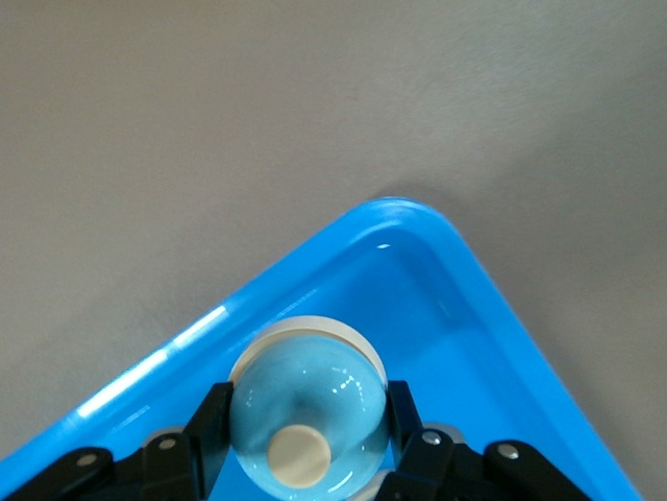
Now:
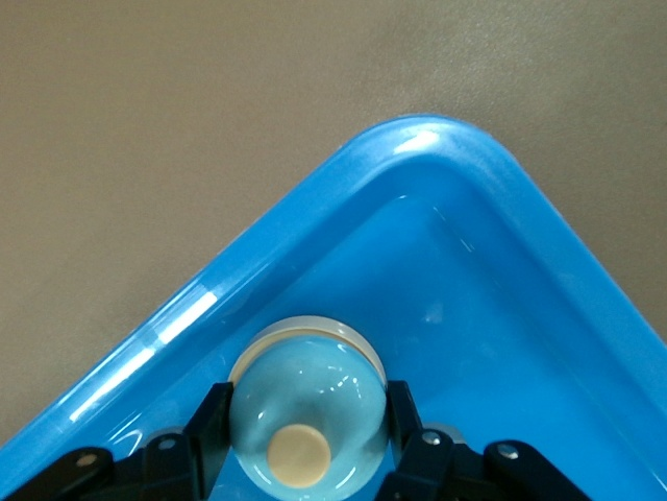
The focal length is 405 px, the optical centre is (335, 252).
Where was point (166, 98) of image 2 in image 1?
[213, 157]
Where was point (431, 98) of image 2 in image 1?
[410, 175]
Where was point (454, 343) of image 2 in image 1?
[412, 355]
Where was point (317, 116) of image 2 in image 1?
[325, 180]
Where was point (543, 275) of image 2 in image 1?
[474, 313]
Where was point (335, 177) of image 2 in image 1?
[333, 236]
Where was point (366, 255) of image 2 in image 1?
[352, 285]
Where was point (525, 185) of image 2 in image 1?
[464, 251]
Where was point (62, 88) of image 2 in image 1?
[136, 142]
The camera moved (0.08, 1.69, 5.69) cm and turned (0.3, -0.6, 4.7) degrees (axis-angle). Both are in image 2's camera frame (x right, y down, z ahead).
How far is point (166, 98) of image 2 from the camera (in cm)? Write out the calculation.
In image 1: (213, 157)
Lens distortion: small
Without the rotation = (213, 157) rotated by (-0.3, 0.6, -4.7) degrees = (210, 170)
Shift in y = 170 - 98 = 72 px
Pixels from centre = 170 - 252 = -82 px
Depth = (focal length * move down - pixels from centre * move ahead) / shift = (405 * 1.69 - (-82) * 5.69) / 72 = (684.45 - (-466.58)) / 72 = 1151.03 / 72 = 16.0 cm
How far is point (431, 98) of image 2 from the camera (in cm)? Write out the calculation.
In image 1: (410, 175)
Lens distortion: small
Without the rotation = (410, 175) rotated by (-0.3, 0.6, -4.7) degrees = (408, 171)
Shift in y = 171 - 98 = 73 px
Pixels from centre = 171 - 252 = -81 px
Depth = (focal length * move down - pixels from centre * move ahead) / shift = (405 * 1.69 - (-81) * 5.69) / 73 = (684.45 - (-460.89)) / 73 = 1145.34 / 73 = 15.7 cm
